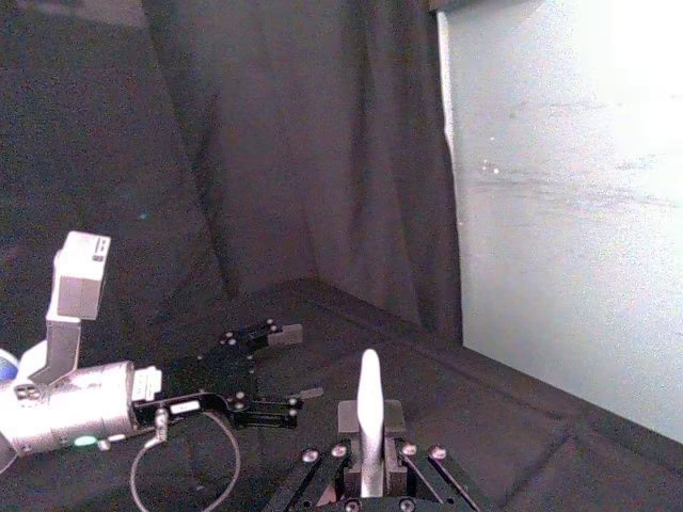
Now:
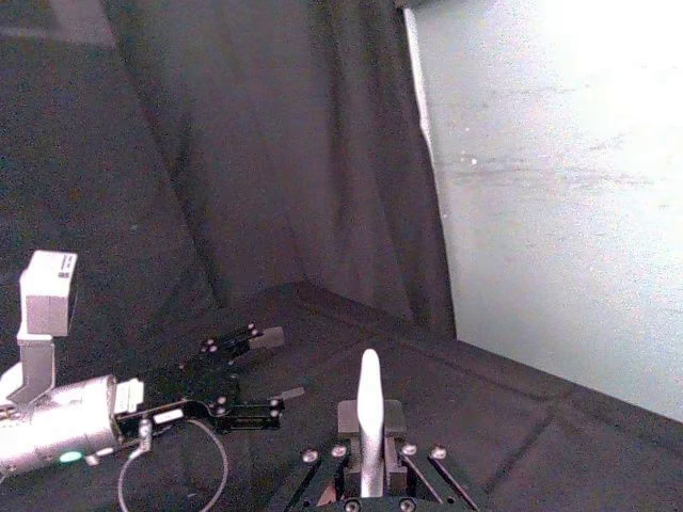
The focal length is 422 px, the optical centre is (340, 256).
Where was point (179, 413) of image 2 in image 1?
[196, 405]
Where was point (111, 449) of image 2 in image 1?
[123, 436]
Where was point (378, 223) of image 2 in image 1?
[393, 225]
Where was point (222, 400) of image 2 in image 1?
[241, 395]
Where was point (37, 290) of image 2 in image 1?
[71, 272]
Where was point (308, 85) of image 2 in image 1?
[335, 83]
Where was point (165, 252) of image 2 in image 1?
[181, 239]
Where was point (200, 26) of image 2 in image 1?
[232, 15]
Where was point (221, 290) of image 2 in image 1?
[232, 281]
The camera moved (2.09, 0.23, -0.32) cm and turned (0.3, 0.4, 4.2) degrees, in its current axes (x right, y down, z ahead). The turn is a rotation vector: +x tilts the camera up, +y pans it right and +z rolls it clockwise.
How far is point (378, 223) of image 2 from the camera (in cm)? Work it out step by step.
Same point in image 1: (393, 225)
Lens distortion: small
Corrected for the turn = (393, 225) rotated by (-0.3, -0.4, -4.2) degrees = (388, 224)
Shift in x = 388 - 378 = 10 px
Pixels from centre = 388 - 340 = 48 px
Depth = (focal length * move right - pixels from centre * move ahead) / shift = (422 * 2.09 - 48 * (-0.32)) / 10 = (881.98 - (-15.36)) / 10 = 897.34 / 10 = 89.7 cm
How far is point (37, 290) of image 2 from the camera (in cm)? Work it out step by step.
Same point in image 1: (71, 272)
Lens distortion: small
Corrected for the turn = (71, 272) rotated by (-0.3, -0.4, -4.2) degrees = (69, 294)
Shift in x = 69 - 37 = 32 px
Pixels from centre = 69 - 340 = -271 px
Depth = (focal length * move right - pixels from centre * move ahead) / shift = (422 * 2.09 - (-271) * (-0.32)) / 32 = (881.98 - 86.72) / 32 = 795.26 / 32 = 24.9 cm
